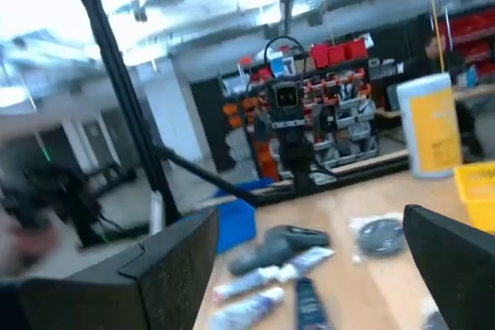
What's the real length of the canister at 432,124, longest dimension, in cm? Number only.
21.4

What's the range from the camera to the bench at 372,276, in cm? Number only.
40.5

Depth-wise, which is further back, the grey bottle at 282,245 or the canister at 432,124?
canister

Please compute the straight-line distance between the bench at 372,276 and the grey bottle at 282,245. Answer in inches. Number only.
5.7

